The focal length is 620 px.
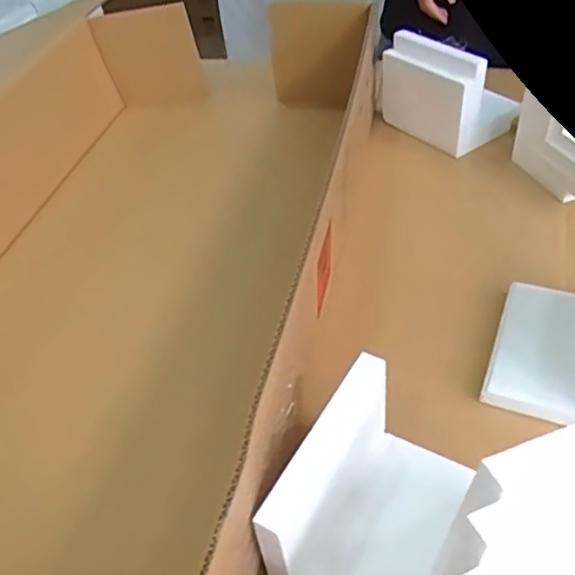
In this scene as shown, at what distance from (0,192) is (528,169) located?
29.09 inches

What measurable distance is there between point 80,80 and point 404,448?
839 mm

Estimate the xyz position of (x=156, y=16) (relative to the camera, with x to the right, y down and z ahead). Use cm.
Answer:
(-22.6, -46.9, 107.1)

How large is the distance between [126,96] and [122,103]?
0.68 inches

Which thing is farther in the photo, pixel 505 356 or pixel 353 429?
pixel 505 356

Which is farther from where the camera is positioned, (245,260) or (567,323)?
(245,260)

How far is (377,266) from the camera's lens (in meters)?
0.777

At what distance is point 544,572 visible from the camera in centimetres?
33.0

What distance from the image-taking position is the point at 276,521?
1.391ft

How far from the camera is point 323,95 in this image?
3.345 ft

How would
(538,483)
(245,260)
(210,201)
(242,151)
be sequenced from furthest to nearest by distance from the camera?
(242,151), (210,201), (245,260), (538,483)

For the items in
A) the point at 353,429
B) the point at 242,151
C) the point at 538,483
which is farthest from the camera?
the point at 242,151

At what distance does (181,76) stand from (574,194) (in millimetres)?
711

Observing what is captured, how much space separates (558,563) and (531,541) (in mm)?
17

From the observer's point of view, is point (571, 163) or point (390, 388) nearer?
point (390, 388)

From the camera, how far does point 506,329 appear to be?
0.644 metres

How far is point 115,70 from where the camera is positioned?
108.6 centimetres

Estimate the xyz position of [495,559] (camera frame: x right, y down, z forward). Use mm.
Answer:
(111, 146, 332)

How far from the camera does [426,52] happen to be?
0.909 meters

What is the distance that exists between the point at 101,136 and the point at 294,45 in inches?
14.76

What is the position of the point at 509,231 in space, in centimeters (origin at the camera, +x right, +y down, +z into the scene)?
(29.5, -7.4, 82.2)

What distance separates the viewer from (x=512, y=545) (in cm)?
33.6

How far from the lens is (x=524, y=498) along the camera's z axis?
352mm
